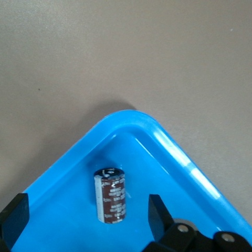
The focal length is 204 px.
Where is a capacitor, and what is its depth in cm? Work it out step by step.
Location: (112, 195)
Opposite edges: (109, 168), (112, 223)
Size in pixels = √((112 - 109)² + (223 - 168)²) = 55 px
True size ≈ 5.2 cm
Depth = focal length · true size / size in pixels = 204 · 5.2 / 55 = 19.3 cm
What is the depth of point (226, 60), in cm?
19.6
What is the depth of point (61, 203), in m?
0.220
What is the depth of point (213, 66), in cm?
19.7
